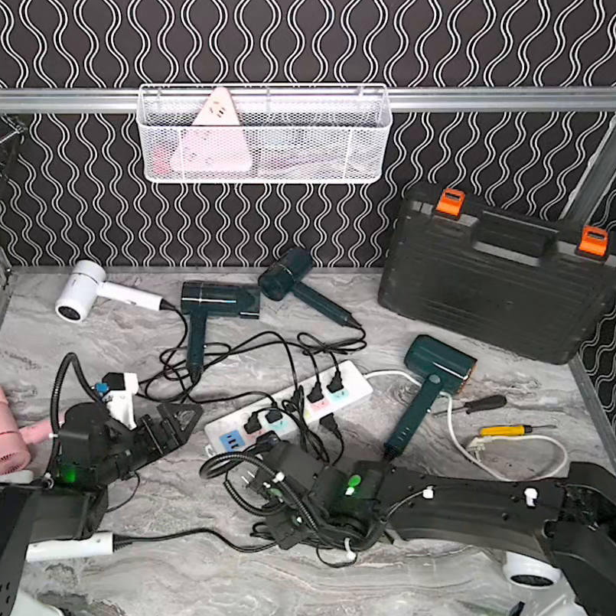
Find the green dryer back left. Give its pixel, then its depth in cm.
(200, 299), 110.9 cm
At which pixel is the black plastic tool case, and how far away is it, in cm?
(540, 289), 94.7 cm
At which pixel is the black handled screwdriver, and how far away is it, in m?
(496, 400), 1.021 m
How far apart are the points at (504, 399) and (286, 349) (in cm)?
40.6
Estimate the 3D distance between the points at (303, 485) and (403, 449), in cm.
35.8
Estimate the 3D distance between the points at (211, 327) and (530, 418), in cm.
60.6
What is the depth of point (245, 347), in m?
1.033
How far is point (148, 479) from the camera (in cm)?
93.6
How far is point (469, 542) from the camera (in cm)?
53.2
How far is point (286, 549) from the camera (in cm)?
75.2
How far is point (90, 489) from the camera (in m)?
0.742
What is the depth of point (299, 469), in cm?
66.3
